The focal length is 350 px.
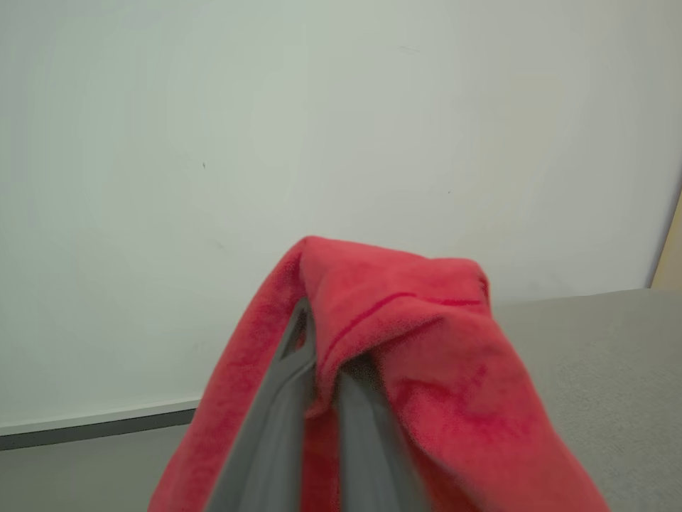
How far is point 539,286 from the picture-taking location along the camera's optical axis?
0.996 metres

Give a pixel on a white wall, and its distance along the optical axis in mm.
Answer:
(158, 143), 626 mm

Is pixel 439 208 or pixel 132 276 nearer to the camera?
pixel 132 276

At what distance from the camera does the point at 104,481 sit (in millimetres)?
632

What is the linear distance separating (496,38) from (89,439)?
4.179 feet

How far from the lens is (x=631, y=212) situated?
1.030 meters

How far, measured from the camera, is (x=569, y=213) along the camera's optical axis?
3.125 feet

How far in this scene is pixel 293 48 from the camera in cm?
66.1

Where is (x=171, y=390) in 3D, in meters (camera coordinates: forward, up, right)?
(0.741, -0.303, -0.384)

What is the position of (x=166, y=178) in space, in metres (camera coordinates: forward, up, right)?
(0.643, 0.146, -0.327)

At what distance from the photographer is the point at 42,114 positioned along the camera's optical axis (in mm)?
562

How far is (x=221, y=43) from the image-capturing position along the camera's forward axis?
62.4 centimetres

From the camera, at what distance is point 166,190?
0.647 meters

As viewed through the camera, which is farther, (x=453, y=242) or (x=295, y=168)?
(x=453, y=242)

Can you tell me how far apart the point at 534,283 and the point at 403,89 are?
2.092ft

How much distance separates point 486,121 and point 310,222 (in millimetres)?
459

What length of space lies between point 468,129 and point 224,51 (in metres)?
0.527
